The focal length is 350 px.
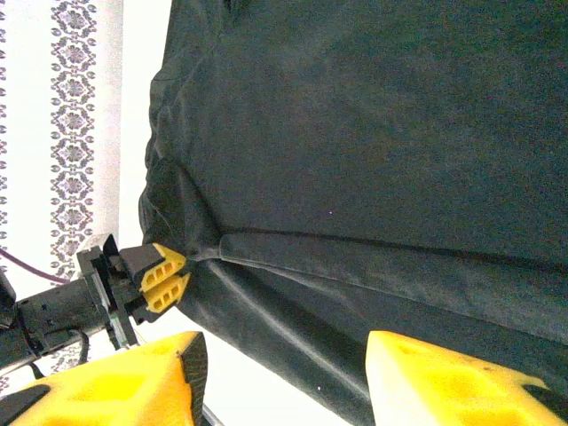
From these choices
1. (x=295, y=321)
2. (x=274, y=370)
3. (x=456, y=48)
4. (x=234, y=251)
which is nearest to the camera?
(x=456, y=48)

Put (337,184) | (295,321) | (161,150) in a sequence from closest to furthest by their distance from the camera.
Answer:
(337,184)
(295,321)
(161,150)

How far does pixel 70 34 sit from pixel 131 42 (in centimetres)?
12.7

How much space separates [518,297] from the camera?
16.8 centimetres

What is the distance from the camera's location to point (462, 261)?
188 millimetres

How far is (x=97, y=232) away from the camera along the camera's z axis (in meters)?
0.687

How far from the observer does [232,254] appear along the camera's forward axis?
0.356 m

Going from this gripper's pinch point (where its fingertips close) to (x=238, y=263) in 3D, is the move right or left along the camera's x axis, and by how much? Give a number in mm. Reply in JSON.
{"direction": "left", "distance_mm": 47}

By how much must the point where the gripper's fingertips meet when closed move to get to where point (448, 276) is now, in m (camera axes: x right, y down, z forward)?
(0.091, -0.002, 0.100)

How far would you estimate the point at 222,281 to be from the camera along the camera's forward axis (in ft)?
1.229

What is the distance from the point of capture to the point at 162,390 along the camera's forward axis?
64 millimetres

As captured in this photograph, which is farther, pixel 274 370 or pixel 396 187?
pixel 274 370

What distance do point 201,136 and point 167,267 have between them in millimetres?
157

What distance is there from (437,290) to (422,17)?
16.1cm

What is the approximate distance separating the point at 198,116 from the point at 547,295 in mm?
374

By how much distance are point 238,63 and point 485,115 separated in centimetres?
24.9

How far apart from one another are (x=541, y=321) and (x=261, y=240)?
0.215 meters

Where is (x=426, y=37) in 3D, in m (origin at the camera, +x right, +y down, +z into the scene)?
(0.083, -0.105, 0.203)

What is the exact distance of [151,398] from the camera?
0.060 metres

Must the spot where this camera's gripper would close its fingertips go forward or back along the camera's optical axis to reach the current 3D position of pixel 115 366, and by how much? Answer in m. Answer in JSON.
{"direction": "back", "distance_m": 0.022}

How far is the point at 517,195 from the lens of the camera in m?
0.169

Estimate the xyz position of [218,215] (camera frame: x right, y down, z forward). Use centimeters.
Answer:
(-7.1, -0.2, 37.8)

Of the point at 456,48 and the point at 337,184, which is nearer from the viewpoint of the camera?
the point at 456,48

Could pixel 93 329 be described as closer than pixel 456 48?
No

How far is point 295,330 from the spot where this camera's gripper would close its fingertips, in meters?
0.206

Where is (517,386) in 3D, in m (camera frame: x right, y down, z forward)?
(0.042, 0.031, 0.062)

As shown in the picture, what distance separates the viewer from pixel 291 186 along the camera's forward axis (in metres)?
0.292
